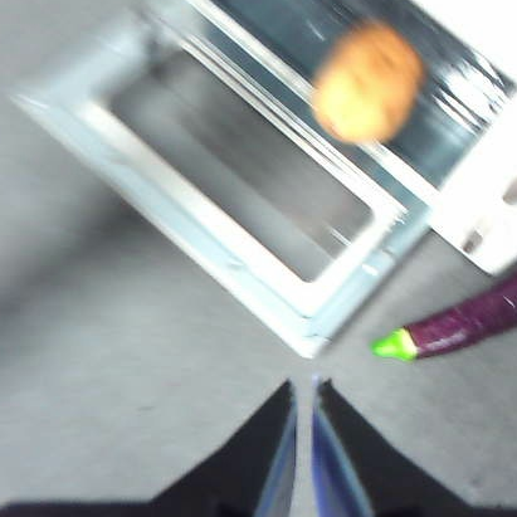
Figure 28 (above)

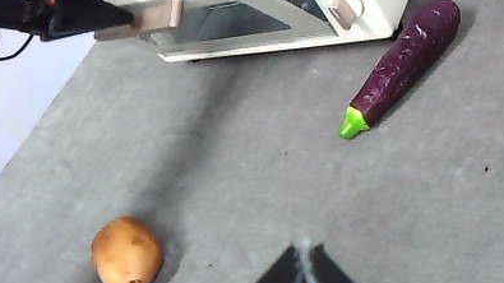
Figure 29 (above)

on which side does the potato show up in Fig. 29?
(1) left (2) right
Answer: (1)
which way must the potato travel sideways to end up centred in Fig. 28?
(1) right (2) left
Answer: (2)
